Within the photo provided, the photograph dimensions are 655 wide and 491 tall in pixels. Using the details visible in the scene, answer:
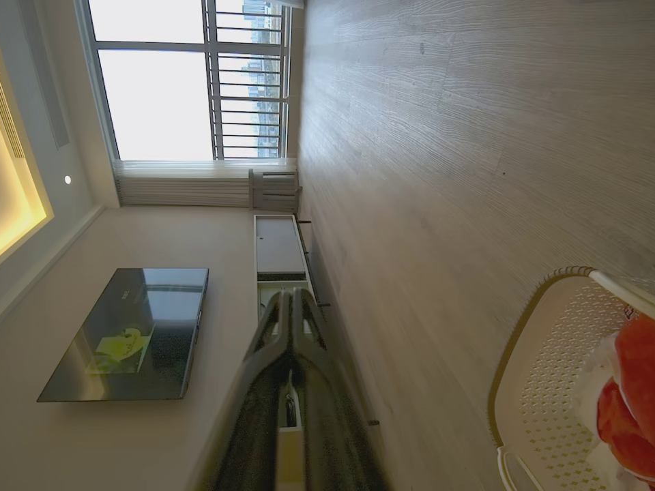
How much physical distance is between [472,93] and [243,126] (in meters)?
3.46

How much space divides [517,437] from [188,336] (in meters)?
1.88

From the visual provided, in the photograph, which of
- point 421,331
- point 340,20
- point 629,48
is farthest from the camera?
point 340,20

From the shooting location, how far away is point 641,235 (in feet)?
1.51

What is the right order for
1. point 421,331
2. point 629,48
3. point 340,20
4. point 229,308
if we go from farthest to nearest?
point 229,308
point 340,20
point 421,331
point 629,48

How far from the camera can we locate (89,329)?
1962mm

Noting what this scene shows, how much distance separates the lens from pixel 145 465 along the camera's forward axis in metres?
1.43

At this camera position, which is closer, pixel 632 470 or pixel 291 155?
pixel 632 470

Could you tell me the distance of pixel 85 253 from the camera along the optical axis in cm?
287.2

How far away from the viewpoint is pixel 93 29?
323.3 cm

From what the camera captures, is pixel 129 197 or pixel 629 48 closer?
pixel 629 48

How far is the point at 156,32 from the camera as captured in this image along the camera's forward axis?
3.33 m

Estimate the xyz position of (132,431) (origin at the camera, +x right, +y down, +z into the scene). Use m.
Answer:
(-0.964, 0.924, 1.551)

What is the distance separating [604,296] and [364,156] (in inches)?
49.41

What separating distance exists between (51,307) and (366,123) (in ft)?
8.36

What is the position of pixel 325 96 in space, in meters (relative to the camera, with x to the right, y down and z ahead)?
(-0.014, -1.011, 2.278)

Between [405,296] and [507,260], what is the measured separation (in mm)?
507

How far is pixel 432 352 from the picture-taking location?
1.00 m

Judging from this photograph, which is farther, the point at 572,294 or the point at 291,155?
the point at 291,155

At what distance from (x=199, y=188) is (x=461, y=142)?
127.96 inches

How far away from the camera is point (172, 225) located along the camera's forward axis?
3346 millimetres

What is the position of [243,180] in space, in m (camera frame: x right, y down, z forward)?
(-0.905, -0.701, 3.530)

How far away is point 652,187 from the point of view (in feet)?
1.45
